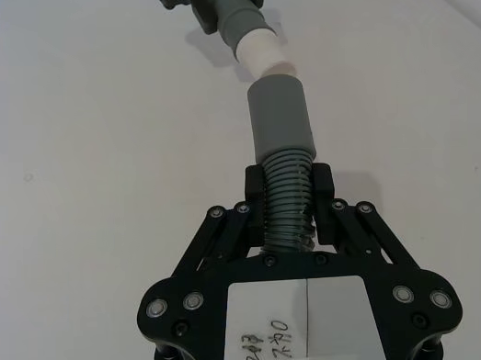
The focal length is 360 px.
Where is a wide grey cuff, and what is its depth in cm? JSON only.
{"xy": [281, 116], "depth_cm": 17.2}
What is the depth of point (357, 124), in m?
0.310
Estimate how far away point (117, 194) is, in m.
0.274
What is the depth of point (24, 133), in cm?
31.1
